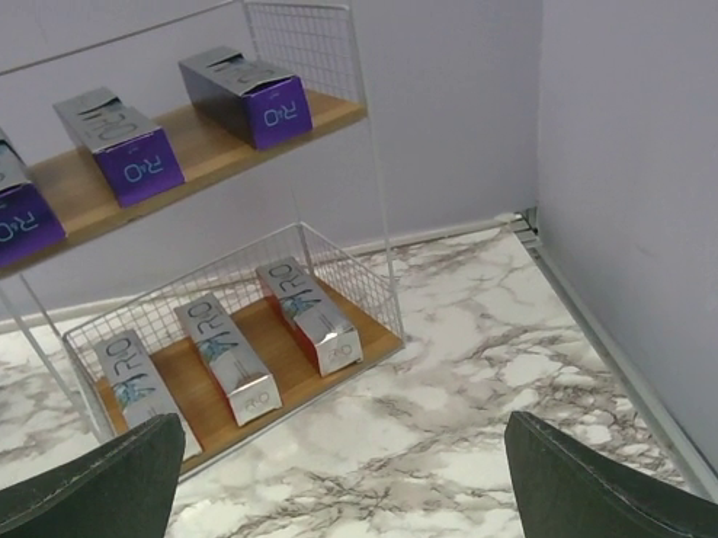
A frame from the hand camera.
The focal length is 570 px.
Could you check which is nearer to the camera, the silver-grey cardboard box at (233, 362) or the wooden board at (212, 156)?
The wooden board
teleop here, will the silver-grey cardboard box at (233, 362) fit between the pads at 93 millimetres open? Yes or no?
Yes
